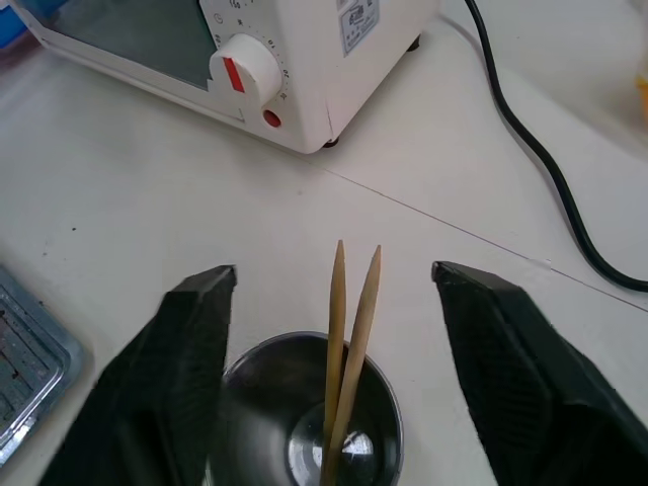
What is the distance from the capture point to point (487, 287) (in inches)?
2.98

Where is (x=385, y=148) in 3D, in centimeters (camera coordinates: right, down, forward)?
(4.9, -6.8, 29.6)

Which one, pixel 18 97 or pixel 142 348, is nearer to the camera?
pixel 142 348

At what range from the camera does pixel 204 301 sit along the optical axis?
0.08 m

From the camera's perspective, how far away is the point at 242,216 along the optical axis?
0.945 feet

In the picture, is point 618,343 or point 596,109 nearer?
point 618,343

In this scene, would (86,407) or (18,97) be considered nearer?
(86,407)

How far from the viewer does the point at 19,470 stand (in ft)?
0.73

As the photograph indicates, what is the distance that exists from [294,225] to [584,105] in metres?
0.22

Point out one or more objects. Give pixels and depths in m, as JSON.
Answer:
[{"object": "cup", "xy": [309, 419], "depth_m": 0.193}]

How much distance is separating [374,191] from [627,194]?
15.3 centimetres

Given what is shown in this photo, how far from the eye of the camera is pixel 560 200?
24.7 cm

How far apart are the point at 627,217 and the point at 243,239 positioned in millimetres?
237

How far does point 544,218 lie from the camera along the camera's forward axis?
0.24 m

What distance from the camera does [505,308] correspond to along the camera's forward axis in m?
0.07

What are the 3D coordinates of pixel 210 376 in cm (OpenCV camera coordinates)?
(-2.1, 2.6, 7.8)

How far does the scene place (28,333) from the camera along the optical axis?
259 millimetres

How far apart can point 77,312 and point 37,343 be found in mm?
29
